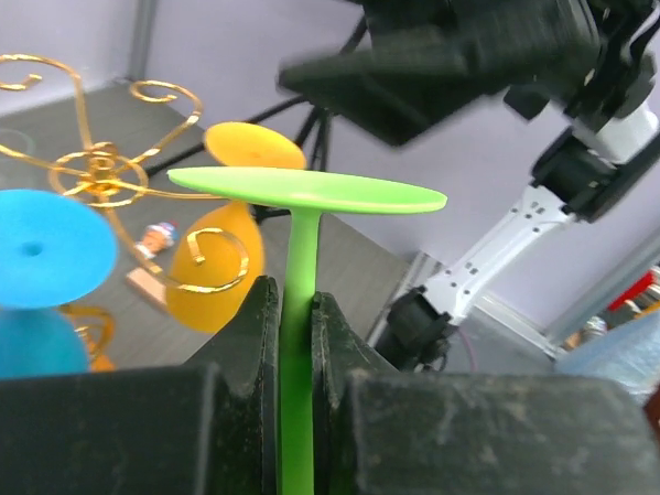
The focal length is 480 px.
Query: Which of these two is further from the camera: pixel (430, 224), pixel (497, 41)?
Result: pixel (430, 224)
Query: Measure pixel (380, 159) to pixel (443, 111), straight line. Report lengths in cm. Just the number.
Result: 68.3
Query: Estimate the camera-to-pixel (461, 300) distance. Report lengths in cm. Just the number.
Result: 60.1
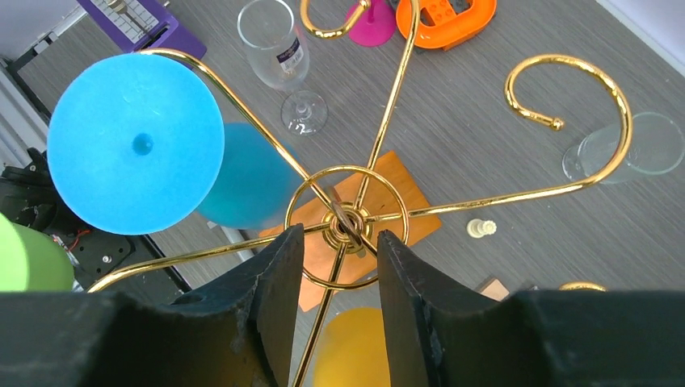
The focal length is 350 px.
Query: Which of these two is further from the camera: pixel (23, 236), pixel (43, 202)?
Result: pixel (43, 202)
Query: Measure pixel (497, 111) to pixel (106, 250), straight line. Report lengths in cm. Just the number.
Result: 57.9
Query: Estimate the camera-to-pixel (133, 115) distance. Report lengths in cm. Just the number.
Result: 14.5
